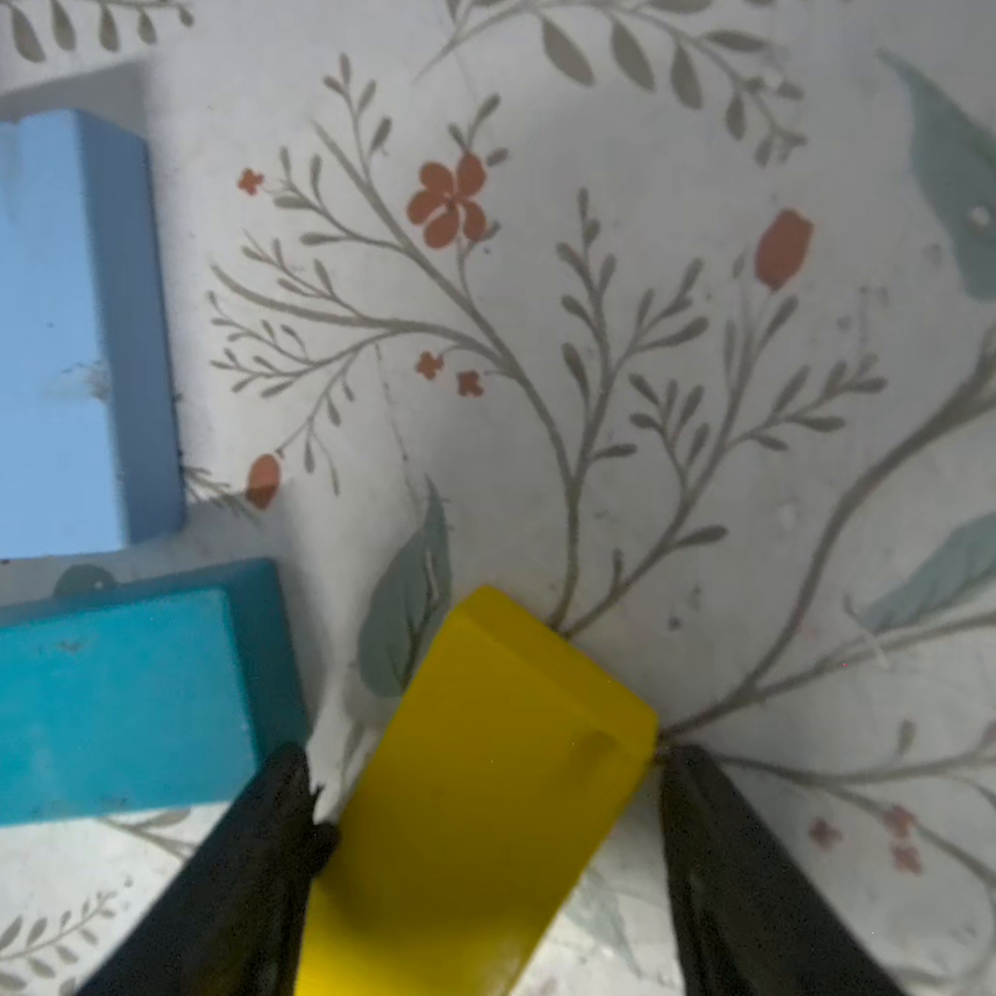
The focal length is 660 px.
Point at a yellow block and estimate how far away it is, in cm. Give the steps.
Pixel: (509, 765)
Edges: (361, 778), (569, 893)
Size in the image = sqrt((569 - 361)^2 + (893 - 778)^2) = 238 px
Actual size: about 2.9 cm
Depth = focal length * actual size / size in the image = 660 * 2.9 / 238 = 8.0 cm
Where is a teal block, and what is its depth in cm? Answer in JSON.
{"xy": [122, 699], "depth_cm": 9.8}
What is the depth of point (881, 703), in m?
0.092
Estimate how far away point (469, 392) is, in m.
0.101
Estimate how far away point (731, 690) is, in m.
0.096
